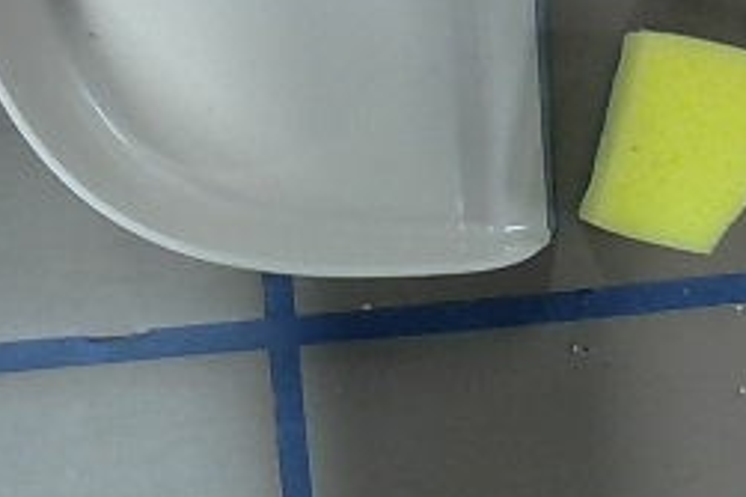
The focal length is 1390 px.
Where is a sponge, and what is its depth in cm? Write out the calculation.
Location: (702, 111)
Edges: (675, 246), (728, 44)
Size in the image = √((728 - 675)² + (246 - 44)²) = 209 px
Actual size ≈ 6.0 cm
Depth = focal length × actual size / size in the image = 1390 × 6.0 / 209 = 39.9 cm
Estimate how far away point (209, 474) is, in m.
0.459
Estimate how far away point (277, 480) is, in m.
0.460
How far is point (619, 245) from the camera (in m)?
0.446
